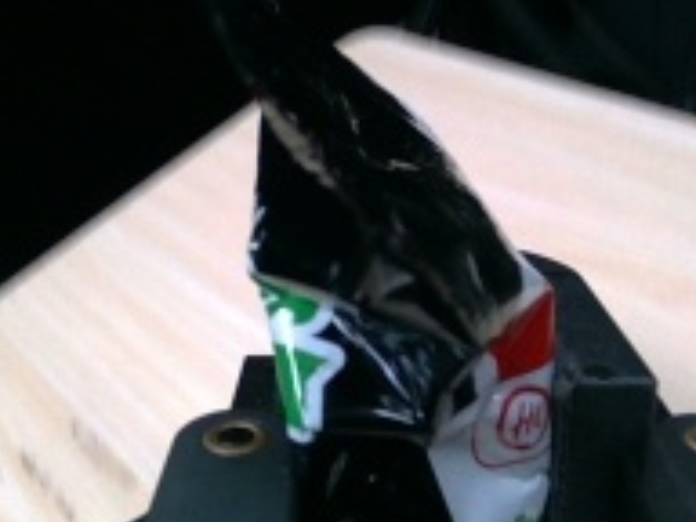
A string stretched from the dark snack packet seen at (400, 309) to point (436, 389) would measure eight millimetres.
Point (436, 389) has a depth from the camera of seventy millimetres.
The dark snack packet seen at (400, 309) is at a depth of sixty-nine millimetres.
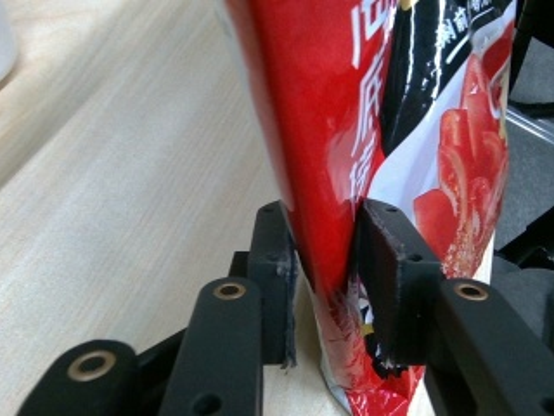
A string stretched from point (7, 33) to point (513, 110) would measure one thousand four hundred thirty-eight millimetres.
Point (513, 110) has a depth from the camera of one thousand two hundred thirty-two millimetres.
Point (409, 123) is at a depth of ninety-nine millimetres.
